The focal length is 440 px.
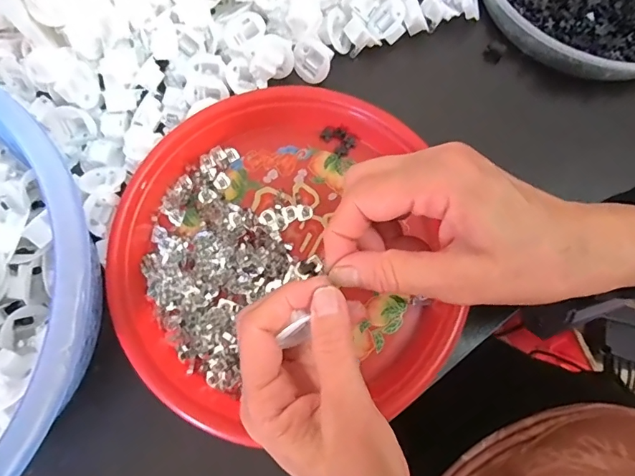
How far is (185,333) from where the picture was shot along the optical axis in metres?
0.31

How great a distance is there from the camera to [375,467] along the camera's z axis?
0.19m

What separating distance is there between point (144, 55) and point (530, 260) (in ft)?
1.03

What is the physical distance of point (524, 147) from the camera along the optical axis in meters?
0.40

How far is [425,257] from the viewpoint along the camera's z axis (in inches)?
7.89

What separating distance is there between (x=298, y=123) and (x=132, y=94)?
0.429ft

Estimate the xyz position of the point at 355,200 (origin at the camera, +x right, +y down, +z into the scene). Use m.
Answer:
(0.017, -0.017, 0.206)

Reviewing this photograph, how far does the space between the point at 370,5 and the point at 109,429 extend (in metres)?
0.38

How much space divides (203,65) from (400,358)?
263 millimetres

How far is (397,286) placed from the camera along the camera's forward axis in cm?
20.2

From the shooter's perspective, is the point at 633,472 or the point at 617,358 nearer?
the point at 633,472

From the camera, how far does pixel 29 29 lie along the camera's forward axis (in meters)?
0.32

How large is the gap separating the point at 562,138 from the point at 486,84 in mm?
82

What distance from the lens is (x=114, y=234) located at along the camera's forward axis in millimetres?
305

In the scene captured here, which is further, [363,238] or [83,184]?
[83,184]

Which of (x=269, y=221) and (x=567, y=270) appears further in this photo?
(x=269, y=221)

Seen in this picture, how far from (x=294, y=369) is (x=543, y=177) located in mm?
299

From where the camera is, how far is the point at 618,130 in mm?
364

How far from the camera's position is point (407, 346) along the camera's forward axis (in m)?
0.30

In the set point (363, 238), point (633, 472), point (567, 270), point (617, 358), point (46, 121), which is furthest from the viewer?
point (617, 358)

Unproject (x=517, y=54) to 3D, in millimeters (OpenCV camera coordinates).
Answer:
(165, -152, 367)

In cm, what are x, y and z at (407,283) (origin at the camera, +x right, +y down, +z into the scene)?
(4.0, 2.0, 20.0)

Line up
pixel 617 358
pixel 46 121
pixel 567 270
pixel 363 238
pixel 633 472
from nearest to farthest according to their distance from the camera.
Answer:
pixel 567 270
pixel 363 238
pixel 633 472
pixel 46 121
pixel 617 358
